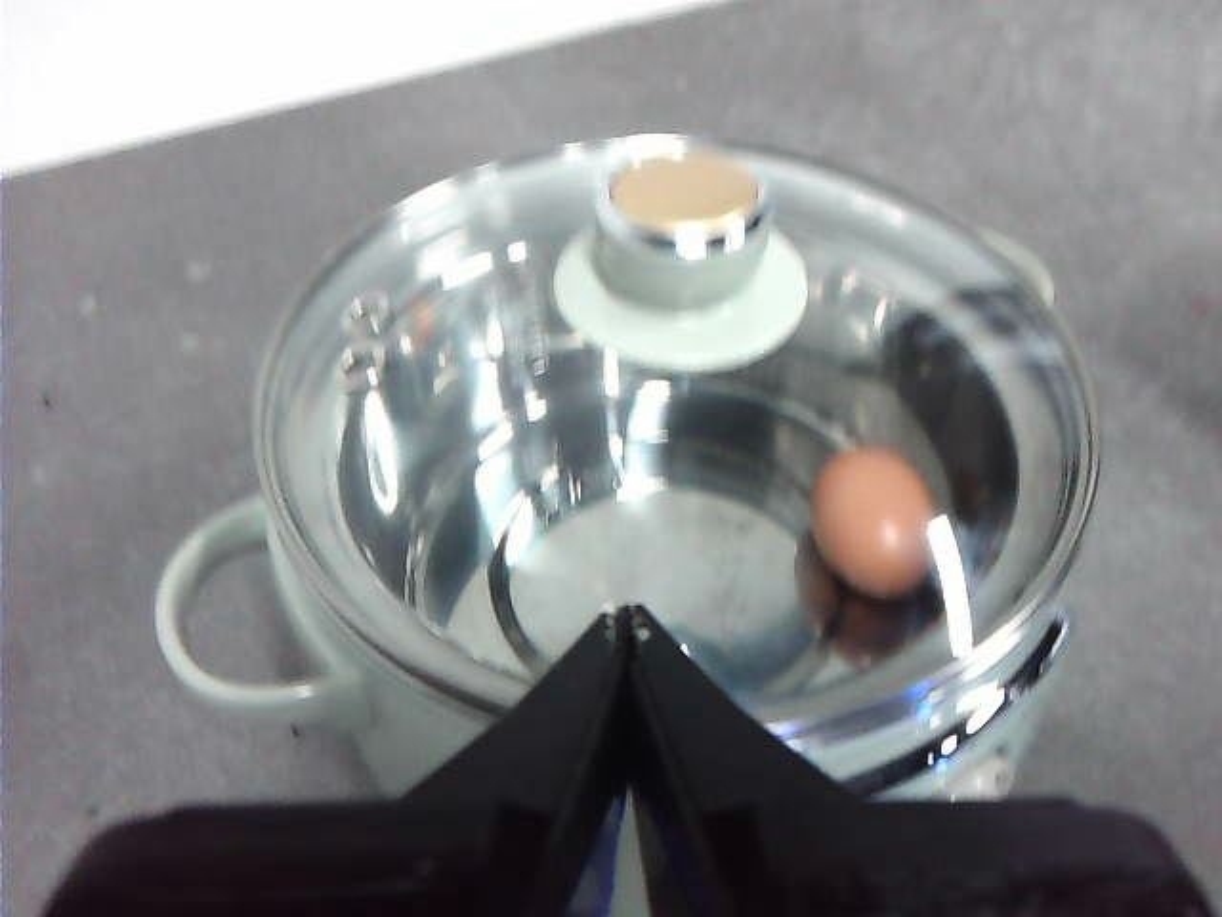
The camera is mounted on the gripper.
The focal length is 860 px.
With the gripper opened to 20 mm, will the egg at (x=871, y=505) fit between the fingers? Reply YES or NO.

NO

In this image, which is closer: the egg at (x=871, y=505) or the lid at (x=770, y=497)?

egg

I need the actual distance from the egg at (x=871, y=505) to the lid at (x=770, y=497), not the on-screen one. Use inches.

2.7

